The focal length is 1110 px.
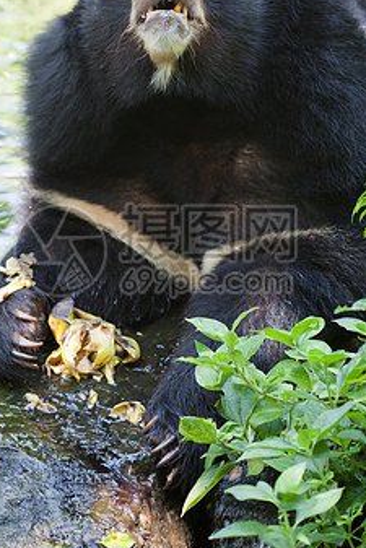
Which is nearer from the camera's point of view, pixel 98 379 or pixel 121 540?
pixel 121 540

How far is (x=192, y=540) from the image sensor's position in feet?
9.88

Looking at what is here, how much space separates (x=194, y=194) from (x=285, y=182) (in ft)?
1.04

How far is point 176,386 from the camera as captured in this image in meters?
3.11

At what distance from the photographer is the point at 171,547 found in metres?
2.92

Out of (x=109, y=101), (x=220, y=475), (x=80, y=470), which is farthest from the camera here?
(x=109, y=101)

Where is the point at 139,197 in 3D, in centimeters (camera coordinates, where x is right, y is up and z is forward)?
(-15, 26, 372)

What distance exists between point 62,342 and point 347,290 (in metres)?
0.88

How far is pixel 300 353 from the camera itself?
7.97ft

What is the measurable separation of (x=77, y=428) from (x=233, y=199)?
3.07ft

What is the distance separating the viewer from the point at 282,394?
2395 millimetres

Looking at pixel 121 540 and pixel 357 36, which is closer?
pixel 121 540

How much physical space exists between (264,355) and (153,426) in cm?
36

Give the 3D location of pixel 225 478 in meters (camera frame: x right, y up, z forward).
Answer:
(0.11, -0.55, 3.03)

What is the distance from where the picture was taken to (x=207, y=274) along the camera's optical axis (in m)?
3.53

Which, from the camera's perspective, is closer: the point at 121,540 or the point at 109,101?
the point at 121,540

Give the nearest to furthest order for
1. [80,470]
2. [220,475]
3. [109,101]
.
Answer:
[220,475], [80,470], [109,101]

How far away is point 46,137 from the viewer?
371 centimetres

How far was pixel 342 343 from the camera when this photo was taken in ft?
11.3

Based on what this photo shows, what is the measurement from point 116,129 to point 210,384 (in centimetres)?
138

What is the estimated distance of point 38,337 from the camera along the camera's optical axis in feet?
11.3

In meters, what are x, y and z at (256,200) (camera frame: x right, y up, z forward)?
(0.23, 0.23, 3.55)

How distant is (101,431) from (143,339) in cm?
56
